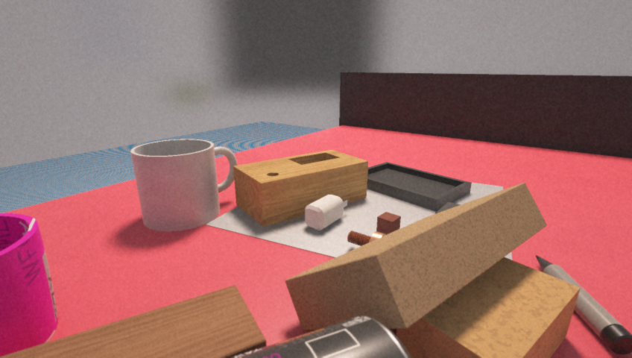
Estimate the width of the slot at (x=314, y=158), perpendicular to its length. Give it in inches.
1.3

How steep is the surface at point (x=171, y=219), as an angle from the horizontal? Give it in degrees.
90

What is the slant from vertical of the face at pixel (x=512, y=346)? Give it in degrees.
90

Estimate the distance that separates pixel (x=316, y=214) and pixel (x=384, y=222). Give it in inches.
2.8

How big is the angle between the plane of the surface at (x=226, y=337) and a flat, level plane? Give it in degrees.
0

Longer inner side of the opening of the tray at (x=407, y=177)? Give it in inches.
5.1

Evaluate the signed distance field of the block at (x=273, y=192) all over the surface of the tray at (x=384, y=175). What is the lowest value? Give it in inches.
0.8

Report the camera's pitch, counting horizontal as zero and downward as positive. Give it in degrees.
18

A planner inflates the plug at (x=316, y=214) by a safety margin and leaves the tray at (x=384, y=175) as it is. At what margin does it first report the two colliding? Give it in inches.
3.2

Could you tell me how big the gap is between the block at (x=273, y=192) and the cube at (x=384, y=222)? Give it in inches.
2.9

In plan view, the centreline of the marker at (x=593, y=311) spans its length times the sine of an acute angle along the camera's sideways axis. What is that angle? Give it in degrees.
5

